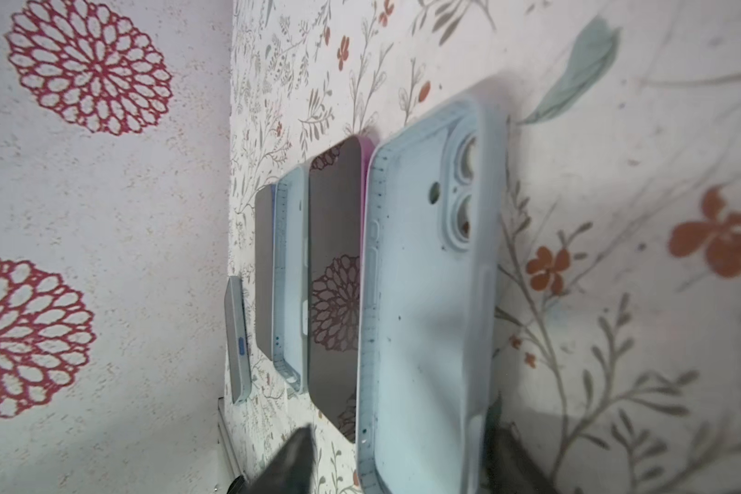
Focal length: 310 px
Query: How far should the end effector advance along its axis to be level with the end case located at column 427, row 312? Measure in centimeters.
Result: 3.9 cm
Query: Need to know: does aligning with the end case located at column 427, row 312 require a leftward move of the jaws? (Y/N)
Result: N
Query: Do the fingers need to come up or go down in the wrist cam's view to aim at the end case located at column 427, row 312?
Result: Up
